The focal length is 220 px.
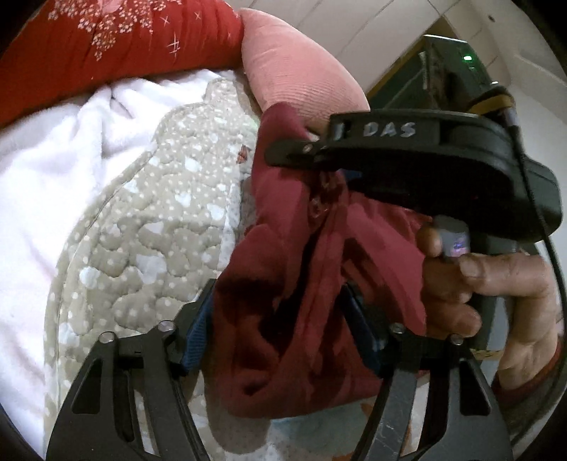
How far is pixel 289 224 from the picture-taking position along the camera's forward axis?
0.362 feet

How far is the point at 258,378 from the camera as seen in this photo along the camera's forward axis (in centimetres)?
8.7

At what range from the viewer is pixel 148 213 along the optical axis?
0.377ft

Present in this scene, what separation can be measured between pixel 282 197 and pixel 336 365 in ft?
0.35

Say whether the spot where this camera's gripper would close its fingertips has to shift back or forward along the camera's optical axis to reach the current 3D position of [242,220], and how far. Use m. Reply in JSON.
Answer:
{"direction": "forward", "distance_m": 0.037}

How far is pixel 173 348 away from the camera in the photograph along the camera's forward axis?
0.06 meters

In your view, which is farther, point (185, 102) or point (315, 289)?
point (185, 102)

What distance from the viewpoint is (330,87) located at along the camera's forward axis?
29.6 centimetres

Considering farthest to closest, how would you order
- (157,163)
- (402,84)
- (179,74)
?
1. (402,84)
2. (179,74)
3. (157,163)

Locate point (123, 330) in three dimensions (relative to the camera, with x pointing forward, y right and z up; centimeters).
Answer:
(7.2, -7.1, -4.5)

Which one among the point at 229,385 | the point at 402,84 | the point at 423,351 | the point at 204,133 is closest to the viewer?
the point at 423,351

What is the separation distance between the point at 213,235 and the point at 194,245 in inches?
0.69

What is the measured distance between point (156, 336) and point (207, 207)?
10.4 centimetres

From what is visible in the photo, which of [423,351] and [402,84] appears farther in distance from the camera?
[402,84]

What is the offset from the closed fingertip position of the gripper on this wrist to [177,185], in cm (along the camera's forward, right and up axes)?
(1.0, -7.3, 6.7)

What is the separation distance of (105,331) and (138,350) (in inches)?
0.97

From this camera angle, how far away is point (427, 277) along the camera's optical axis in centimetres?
9.7

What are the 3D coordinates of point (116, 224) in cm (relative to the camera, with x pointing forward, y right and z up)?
(9.5, -9.0, 0.4)

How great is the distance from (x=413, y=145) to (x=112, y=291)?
14.3 cm

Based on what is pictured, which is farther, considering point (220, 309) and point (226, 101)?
point (226, 101)

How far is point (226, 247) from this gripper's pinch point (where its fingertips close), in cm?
4.5

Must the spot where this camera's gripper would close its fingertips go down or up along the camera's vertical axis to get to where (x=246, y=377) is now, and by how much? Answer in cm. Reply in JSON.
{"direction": "down", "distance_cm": 3.5}

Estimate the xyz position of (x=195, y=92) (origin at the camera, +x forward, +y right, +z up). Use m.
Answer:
(0.253, -0.124, 0.203)

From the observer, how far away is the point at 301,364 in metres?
0.09

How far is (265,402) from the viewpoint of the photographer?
0.256 ft

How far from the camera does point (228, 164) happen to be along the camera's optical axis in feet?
0.63

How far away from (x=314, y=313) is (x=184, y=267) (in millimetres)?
75
